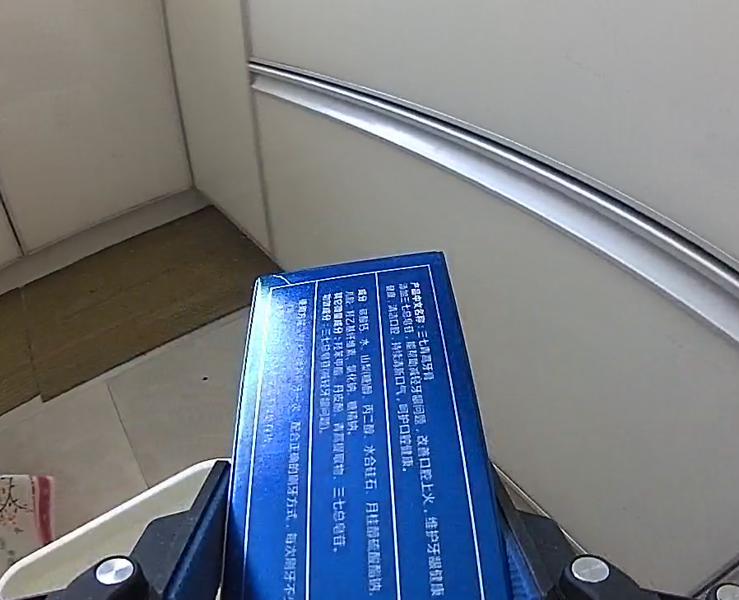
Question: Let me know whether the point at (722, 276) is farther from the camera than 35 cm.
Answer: Nope.

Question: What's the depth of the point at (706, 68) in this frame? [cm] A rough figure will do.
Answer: Roughly 20 cm from the viewpoint.

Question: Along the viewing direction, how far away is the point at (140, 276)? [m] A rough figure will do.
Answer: The point at (140, 276) sits about 0.93 m away.

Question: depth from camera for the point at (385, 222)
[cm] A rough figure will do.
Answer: It's about 50 cm away.

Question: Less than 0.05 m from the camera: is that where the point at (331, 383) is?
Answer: Nope.

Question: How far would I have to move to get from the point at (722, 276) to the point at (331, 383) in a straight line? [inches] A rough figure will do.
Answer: About 9 in, straight-line.

